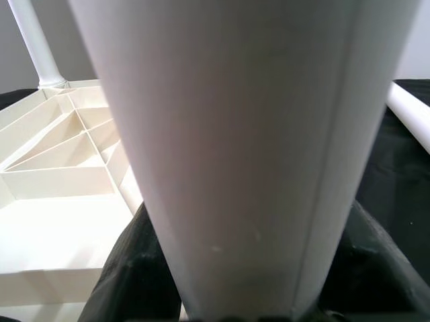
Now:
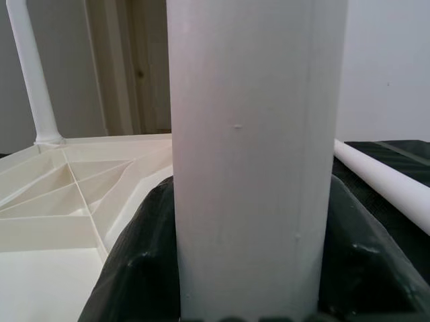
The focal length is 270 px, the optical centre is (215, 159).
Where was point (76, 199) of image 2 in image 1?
[89, 147]
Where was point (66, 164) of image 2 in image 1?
[74, 111]
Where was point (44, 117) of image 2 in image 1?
[43, 59]
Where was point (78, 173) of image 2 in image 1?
[87, 119]
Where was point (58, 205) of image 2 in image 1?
[73, 155]
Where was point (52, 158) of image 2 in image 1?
[59, 104]
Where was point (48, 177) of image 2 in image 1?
[58, 125]
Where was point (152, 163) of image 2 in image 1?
hidden
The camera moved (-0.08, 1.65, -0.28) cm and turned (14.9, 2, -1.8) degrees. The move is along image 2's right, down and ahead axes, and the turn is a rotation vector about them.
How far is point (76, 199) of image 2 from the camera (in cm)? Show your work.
Match in image 1: (89, 147)
Lens distortion: small
Without the rotation = (89, 147) rotated by (-14.9, -2, 1.8) degrees = (74, 214)
Shift in y = 214 − 199 = 15 px
Pixels from centre = 214 − 159 = 55 px
Depth = (focal length × move down − pixels from centre × move ahead) / shift = (270 × 1.65 − 55 × (-0.28)) / 15 = (445.5 − (-15.4)) / 15 = 460.9 / 15 = 30.7 cm
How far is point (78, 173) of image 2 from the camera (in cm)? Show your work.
Match in image 1: (87, 119)
Lens distortion: small
Without the rotation = (87, 119) rotated by (-14.9, -2, 1.8) degrees = (76, 185)
Shift in y = 185 − 173 = 12 px
Pixels from centre = 185 − 159 = 26 px
Depth = (focal length × move down − pixels from centre × move ahead) / shift = (270 × 1.65 − 26 × (-0.28)) / 12 = (445.5 − (-7.28)) / 12 = 452.78 / 12 = 37.7 cm
